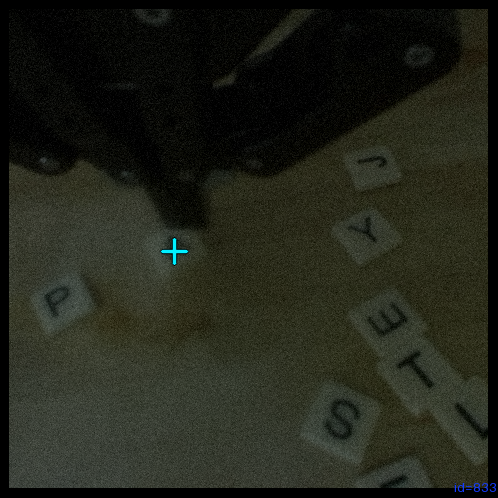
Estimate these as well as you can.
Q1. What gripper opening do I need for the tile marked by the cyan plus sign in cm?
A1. 2.0 centimetres

